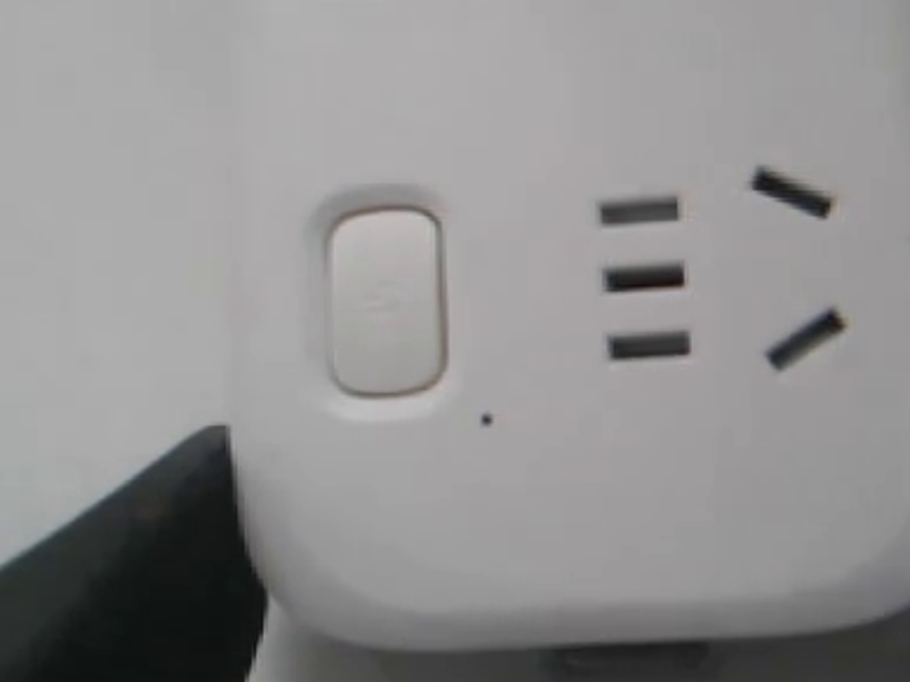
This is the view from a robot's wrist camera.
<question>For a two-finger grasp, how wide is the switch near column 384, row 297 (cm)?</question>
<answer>1.1 cm</answer>
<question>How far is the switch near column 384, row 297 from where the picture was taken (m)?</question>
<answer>0.105 m</answer>
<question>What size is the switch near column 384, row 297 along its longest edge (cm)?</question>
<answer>1.7 cm</answer>
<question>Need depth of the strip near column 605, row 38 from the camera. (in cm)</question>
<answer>10.6 cm</answer>
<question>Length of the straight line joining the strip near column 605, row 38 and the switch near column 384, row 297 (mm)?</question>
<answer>31 mm</answer>
